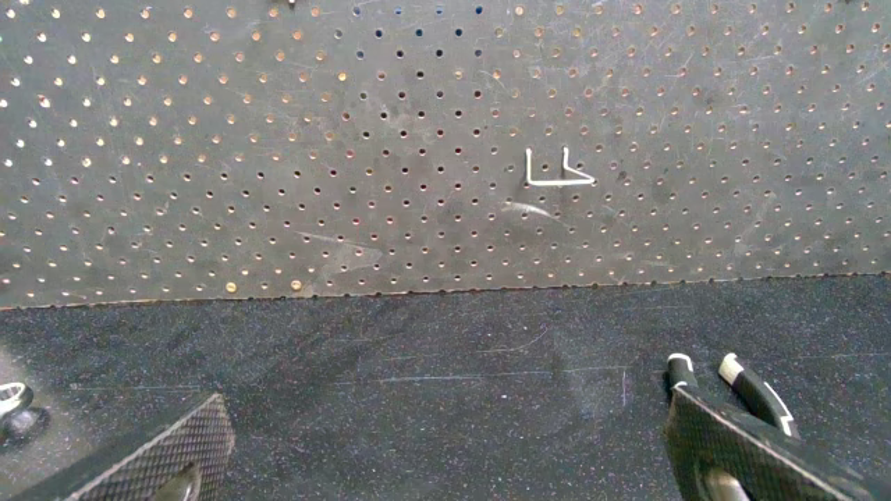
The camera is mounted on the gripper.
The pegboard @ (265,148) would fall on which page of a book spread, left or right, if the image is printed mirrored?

right

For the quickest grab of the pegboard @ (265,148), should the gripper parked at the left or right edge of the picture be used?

left

